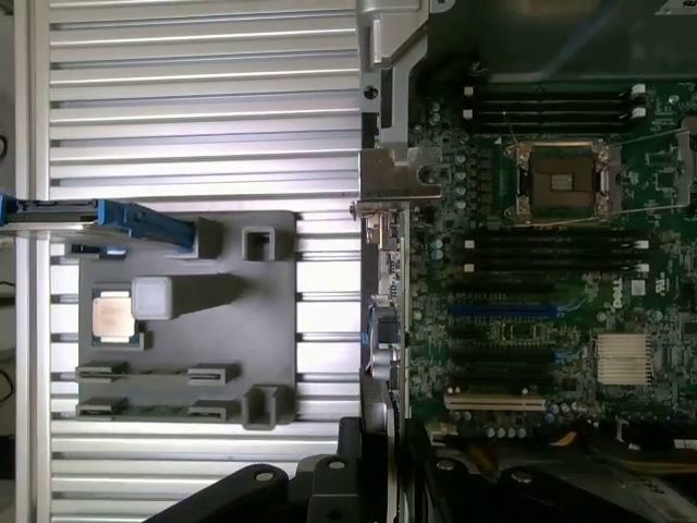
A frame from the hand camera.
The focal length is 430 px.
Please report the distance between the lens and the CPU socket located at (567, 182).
About 38cm.

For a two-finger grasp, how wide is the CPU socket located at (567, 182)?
About 8cm.

